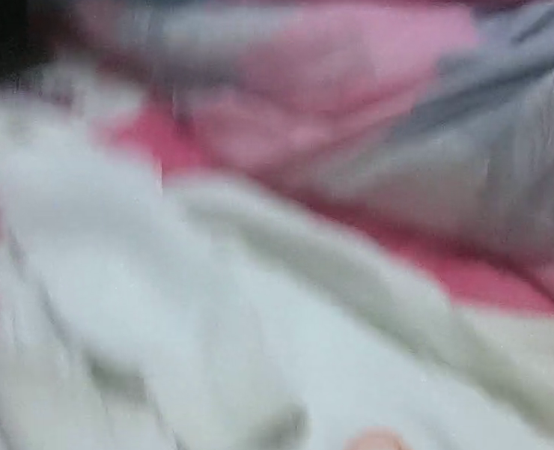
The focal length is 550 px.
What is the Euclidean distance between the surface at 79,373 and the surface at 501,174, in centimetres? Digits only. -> 23.6
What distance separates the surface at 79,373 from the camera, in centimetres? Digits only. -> 21.5
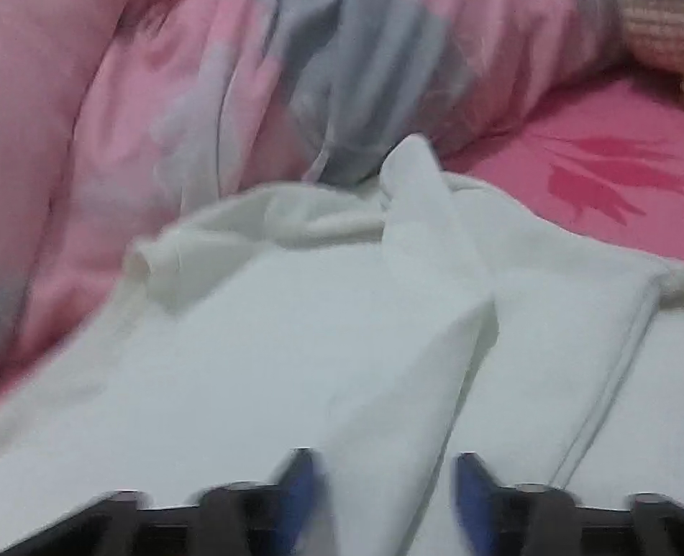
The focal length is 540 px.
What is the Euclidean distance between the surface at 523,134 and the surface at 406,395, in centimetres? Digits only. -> 28.0
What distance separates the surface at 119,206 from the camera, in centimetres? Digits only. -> 29.9
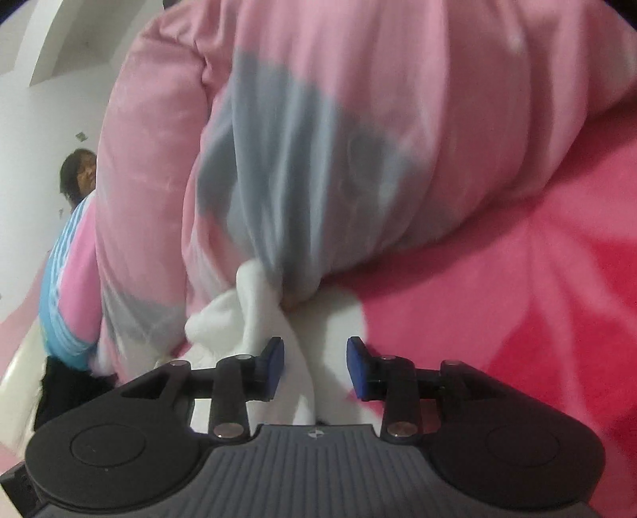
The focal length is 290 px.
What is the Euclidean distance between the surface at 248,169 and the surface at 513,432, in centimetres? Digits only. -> 13.6
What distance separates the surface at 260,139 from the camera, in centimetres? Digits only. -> 11.7
